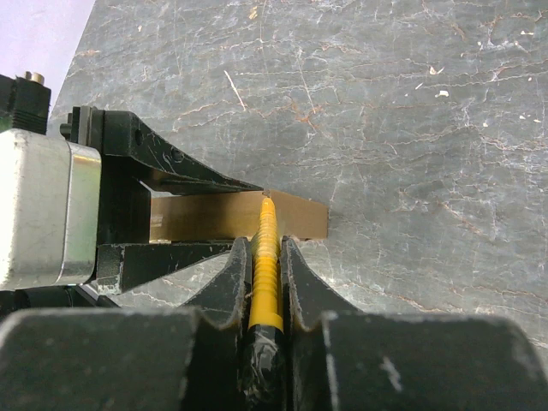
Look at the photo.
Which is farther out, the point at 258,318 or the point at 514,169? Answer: the point at 514,169
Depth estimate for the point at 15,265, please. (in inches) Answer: approx. 3.2 inches
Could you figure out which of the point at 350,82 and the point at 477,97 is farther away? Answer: the point at 350,82
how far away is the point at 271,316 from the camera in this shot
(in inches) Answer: approx. 3.5 inches
